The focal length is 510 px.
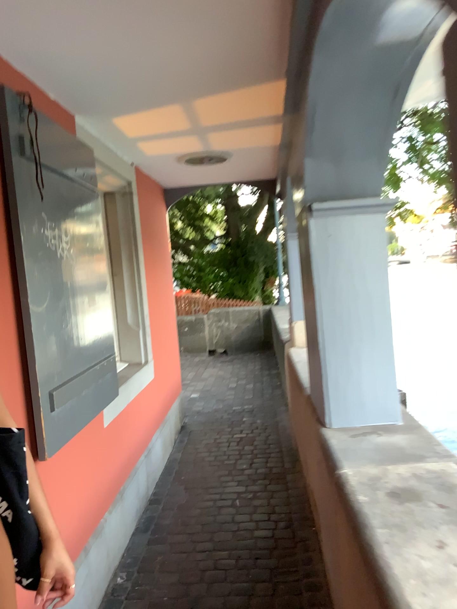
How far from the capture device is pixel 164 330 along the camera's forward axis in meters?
4.20

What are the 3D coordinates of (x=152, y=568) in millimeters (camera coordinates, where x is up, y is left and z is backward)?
(-1282, 356, -2391)

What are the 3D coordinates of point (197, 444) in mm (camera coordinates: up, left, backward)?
(-1160, 236, -3982)

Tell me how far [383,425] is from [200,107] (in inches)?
66.5

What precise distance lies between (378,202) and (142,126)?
1375 mm

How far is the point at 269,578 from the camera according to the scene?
2.26 meters

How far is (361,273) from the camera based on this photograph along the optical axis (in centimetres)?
205

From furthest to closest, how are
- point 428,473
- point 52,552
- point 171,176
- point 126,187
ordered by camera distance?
1. point 171,176
2. point 126,187
3. point 428,473
4. point 52,552

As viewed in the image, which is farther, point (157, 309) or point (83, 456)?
point (157, 309)

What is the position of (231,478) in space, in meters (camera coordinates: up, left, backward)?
(-1.18, -0.02, -3.31)

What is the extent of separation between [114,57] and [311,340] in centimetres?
148

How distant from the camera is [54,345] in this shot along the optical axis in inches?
71.2

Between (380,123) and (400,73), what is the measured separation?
0.25 metres

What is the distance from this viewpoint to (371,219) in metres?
2.02

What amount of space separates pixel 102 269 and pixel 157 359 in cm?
148

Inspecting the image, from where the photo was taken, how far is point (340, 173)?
6.45 feet

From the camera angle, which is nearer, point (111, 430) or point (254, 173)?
point (111, 430)

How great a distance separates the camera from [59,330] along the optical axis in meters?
1.86

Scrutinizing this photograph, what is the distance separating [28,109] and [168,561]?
2.08 meters

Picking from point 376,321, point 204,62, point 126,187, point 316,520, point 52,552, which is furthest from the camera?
point 126,187

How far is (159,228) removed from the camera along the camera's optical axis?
4.15 metres

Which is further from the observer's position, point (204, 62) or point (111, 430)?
point (111, 430)

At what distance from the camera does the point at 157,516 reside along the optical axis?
287cm
